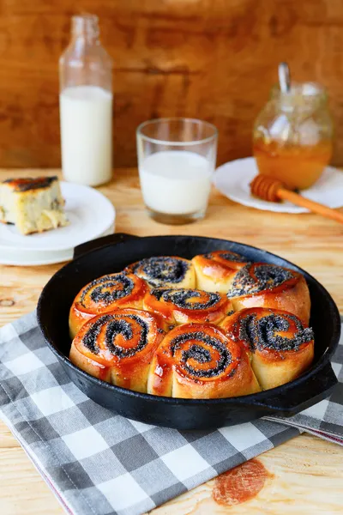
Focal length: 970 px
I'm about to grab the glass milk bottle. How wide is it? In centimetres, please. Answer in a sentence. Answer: It measures about 5.7 centimeters.
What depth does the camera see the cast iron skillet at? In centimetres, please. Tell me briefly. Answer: Somewhere near 70.5 centimeters.
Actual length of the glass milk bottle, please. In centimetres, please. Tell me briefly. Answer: 19.3 centimeters.
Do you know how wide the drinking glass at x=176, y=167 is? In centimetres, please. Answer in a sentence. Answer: I'd say 8.3 centimeters.
